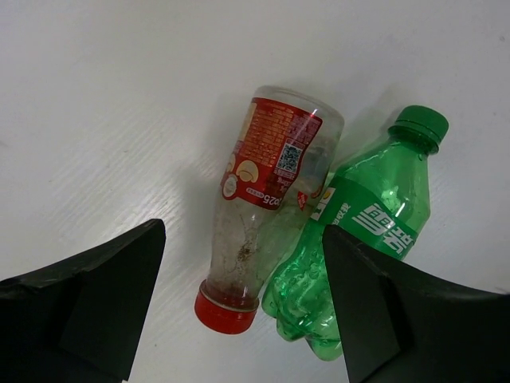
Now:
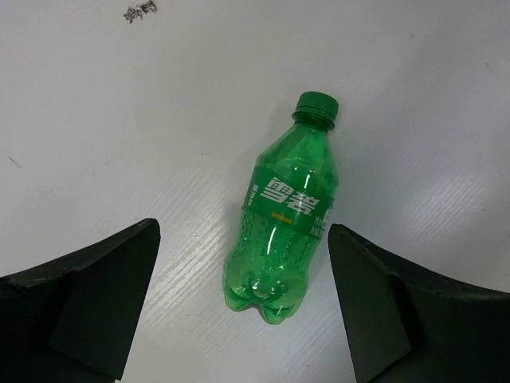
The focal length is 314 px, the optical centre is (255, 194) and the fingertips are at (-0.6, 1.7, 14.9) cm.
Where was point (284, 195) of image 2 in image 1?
[383, 228]
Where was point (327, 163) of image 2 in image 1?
[422, 190]
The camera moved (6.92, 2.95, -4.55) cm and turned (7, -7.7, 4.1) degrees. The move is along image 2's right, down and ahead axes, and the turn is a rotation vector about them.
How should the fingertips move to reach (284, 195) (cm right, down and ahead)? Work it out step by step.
In image 1: (383, 228)
Lens distortion: small
Without the rotation = (383, 228) rotated by (-7, 7.7, -4.1) degrees = (442, 260)
Disparity in x = 442 - 284 = 158 px
Pixels from centre = 442 - 255 = 187 px
Depth = (focal length * move right - pixels from centre * move ahead) / disparity = (314 * 6.92 - 187 * (-4.55)) / 158 = (2172.88 - (-850.85)) / 158 = 3023.73 / 158 = 19.1 cm
Right of the camera = (x - centre x) * depth / focal length = (284 - 255) * 19.1 / 314 = 1.8 cm
Down from the camera = (y - centre y) * depth / focal length = (195 - 194) * 19.1 / 314 = 0.1 cm
From the fingertips = (right, down, depth) - fingertips = (1.8, 0.1, 19.1) - (-0.6, 1.7, 14.9) = (2.4, -1.6, 4.2) cm
Between the fingers? no
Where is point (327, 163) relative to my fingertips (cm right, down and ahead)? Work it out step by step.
In image 1: (422, 190)
Lens distortion: small
Without the rotation = (422, 190) rotated by (-7, 7.7, -4.1) degrees = (482, 215)
Disparity in x = 482 - 327 = 155 px
Pixels from centre = 482 - 255 = 227 px
Depth = (focal length * move right - pixels from centre * move ahead) / disparity = (314 * 6.92 - 227 * (-4.55)) / 155 = (2172.88 - (-1032.85)) / 155 = 3205.73 / 155 = 20.7 cm
Right of the camera = (x - centre x) * depth / focal length = (327 - 255) * 20.7 / 314 = 4.7 cm
Down from the camera = (y - centre y) * depth / focal length = (163 - 194) * 20.7 / 314 = -2.0 cm
From the fingertips = (right, down, depth) - fingertips = (4.7, -2.0, 20.7) - (-0.6, 1.7, 14.9) = (5.3, -3.7, 5.8) cm
Between the fingers? no
